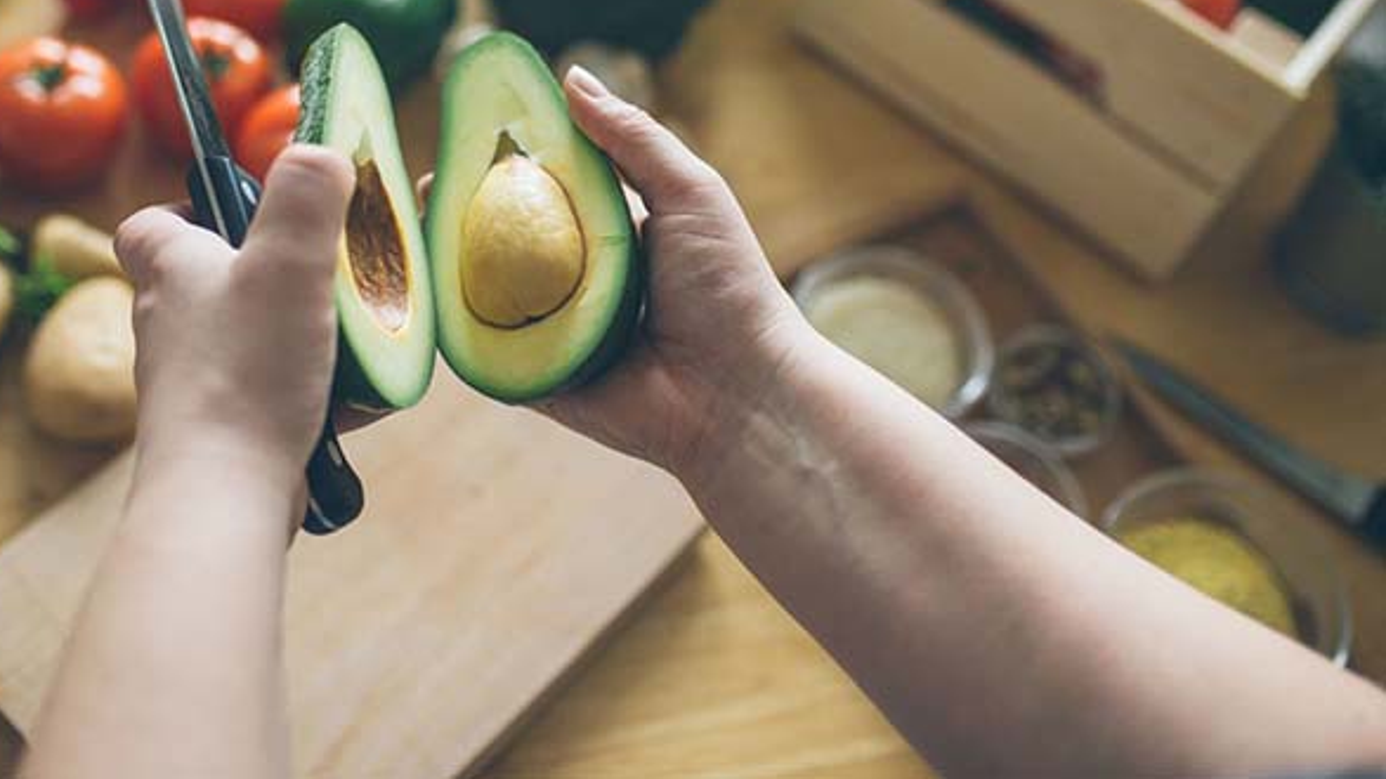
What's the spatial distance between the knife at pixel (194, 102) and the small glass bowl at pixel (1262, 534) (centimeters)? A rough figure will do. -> That's roughly 46 cm.
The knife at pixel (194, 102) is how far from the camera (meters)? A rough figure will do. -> Roughly 0.70 m from the viewpoint.
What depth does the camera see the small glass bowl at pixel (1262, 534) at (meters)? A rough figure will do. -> It's about 0.84 m away.
